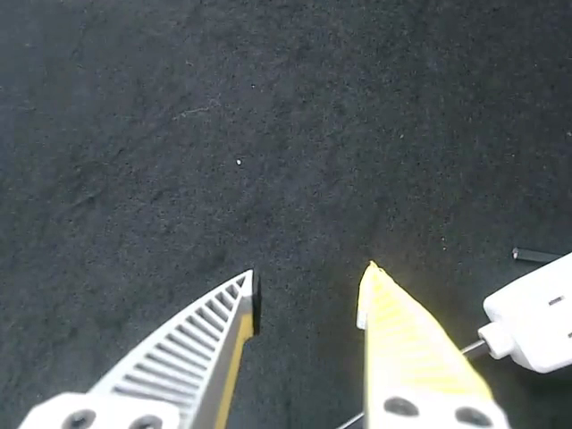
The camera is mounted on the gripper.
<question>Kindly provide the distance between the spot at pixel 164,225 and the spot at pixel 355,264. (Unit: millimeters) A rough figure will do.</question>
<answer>89</answer>
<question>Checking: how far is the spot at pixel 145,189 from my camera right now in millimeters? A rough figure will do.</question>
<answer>198</answer>
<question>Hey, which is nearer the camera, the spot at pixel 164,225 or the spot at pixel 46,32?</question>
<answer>spot at pixel 164,225</answer>
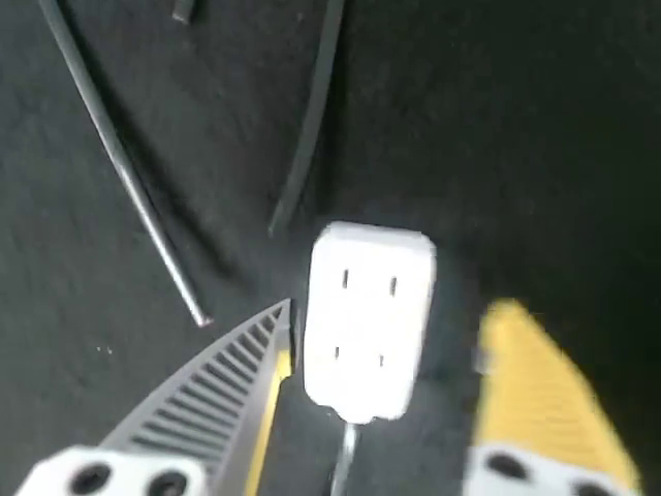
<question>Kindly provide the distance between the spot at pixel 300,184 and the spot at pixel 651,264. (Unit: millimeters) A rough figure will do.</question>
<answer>97</answer>
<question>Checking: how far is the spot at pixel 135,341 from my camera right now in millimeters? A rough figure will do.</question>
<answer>158</answer>
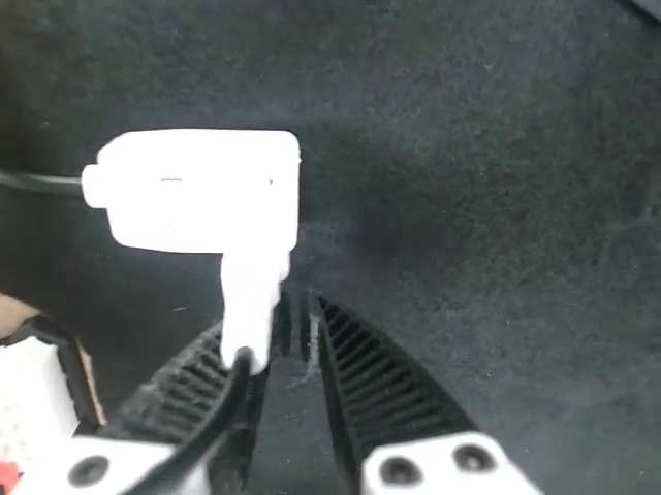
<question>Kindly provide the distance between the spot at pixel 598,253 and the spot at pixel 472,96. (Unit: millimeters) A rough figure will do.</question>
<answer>68</answer>
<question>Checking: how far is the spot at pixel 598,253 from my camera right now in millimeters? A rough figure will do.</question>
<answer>147</answer>
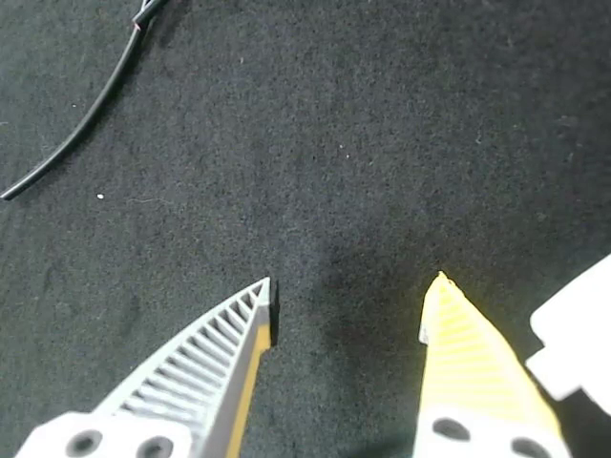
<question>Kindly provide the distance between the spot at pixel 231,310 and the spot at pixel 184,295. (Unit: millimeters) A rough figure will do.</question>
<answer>53</answer>
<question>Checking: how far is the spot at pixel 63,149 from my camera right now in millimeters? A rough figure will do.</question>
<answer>180</answer>
